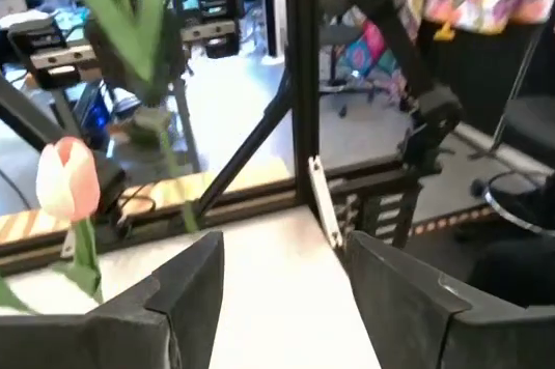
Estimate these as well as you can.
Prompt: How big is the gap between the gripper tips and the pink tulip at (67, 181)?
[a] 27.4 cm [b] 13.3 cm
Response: b

